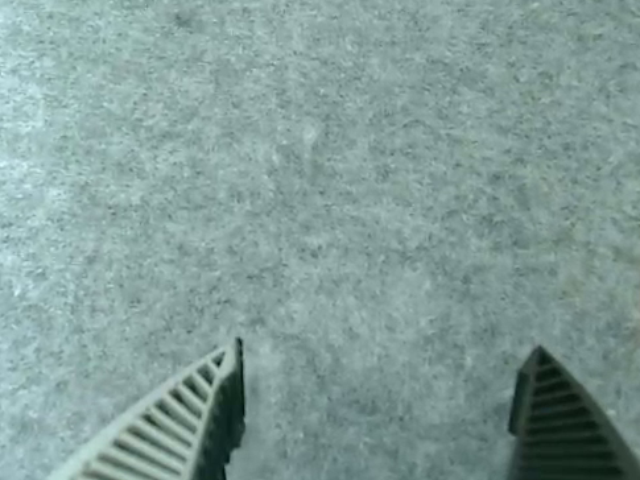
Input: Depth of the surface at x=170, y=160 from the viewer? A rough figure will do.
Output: 19 centimeters
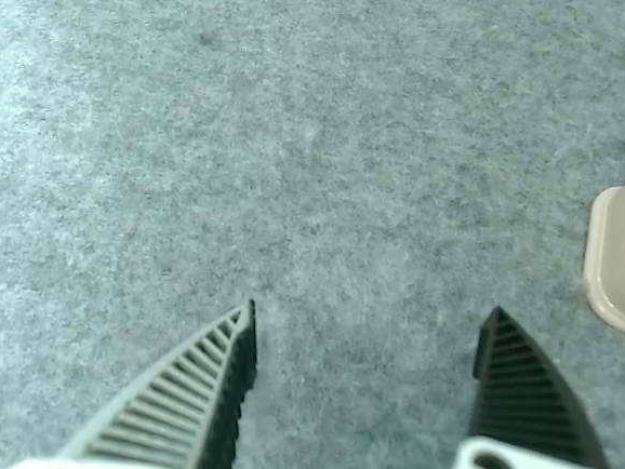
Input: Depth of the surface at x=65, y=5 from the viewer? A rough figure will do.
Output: 21 centimeters
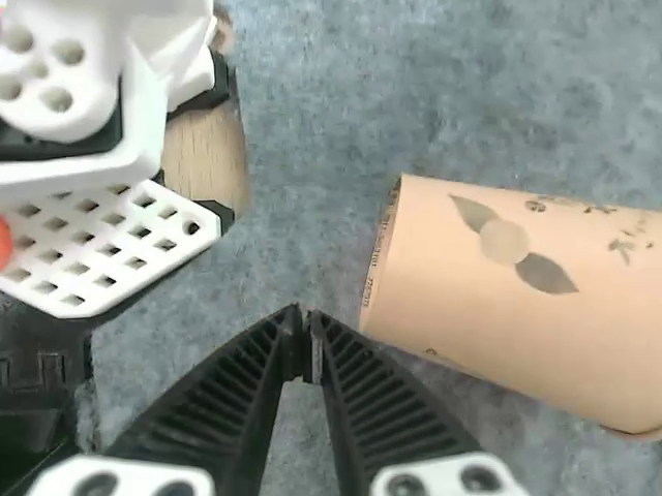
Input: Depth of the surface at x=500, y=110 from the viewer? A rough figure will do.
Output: 19 centimeters
